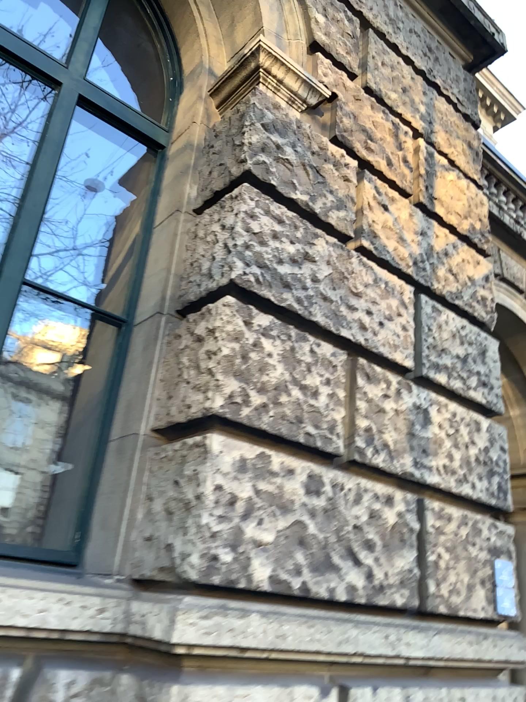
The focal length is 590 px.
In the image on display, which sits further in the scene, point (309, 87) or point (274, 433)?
point (309, 87)

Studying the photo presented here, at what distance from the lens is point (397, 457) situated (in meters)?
2.51

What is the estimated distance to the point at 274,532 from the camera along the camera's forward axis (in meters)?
1.95

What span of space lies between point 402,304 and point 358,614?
55.8 inches

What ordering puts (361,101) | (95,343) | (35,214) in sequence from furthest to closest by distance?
(95,343), (361,101), (35,214)

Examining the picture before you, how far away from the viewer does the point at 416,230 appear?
3129 millimetres

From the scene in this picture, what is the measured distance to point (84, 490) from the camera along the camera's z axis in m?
2.22

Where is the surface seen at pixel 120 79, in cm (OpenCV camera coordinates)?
(-93, -174, 386)

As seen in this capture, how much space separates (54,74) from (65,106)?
19 cm

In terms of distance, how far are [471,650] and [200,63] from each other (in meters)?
3.02

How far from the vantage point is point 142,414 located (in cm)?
218

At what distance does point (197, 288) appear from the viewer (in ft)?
7.43

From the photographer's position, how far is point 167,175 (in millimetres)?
2760

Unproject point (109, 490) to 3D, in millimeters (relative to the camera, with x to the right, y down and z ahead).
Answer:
(-553, 533, 2123)

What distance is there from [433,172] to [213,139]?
1457 millimetres

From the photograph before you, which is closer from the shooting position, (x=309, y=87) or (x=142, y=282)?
(x=142, y=282)

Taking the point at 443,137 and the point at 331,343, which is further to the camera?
the point at 443,137

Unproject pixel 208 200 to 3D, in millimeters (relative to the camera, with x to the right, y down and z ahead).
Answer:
(-226, -602, 2455)

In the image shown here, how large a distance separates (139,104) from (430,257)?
2087 mm

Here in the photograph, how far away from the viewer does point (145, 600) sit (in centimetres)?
170

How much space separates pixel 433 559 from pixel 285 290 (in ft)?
4.23

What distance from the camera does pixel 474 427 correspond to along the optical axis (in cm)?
294

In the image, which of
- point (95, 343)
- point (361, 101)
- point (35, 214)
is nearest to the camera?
point (35, 214)
